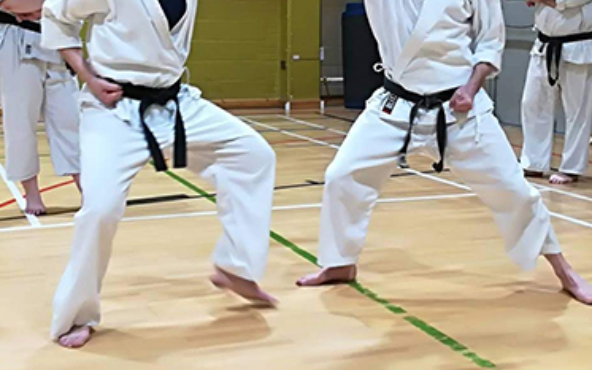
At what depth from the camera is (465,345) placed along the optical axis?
2793 mm

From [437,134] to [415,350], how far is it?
2.52 ft

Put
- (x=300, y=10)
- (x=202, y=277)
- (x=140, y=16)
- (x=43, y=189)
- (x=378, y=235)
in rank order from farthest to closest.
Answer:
(x=300, y=10)
(x=43, y=189)
(x=378, y=235)
(x=202, y=277)
(x=140, y=16)

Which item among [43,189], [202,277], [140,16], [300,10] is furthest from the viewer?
[300,10]

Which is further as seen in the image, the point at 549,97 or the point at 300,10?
the point at 300,10

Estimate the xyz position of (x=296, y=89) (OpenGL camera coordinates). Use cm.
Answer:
(0, 111, -1033)

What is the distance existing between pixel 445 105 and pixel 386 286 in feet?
2.43

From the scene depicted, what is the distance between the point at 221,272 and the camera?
3065mm

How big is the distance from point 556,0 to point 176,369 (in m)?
3.85

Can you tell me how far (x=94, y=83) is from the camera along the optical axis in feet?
9.07

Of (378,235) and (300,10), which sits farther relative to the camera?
(300,10)

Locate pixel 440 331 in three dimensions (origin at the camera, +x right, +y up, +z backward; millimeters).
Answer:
(462, -465, -2917)

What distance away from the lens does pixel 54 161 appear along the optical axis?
4.67 meters

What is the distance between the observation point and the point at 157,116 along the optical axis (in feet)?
9.21

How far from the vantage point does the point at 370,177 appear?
10.4ft

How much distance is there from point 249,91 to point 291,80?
51 centimetres

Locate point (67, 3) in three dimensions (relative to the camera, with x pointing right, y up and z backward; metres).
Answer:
(-0.71, 0.56, -2.74)

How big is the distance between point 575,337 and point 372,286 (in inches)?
31.7

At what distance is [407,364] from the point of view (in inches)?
103

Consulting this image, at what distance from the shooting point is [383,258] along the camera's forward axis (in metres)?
3.80

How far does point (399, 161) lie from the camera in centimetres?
320

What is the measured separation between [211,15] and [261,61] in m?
0.80

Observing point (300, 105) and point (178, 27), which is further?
point (300, 105)
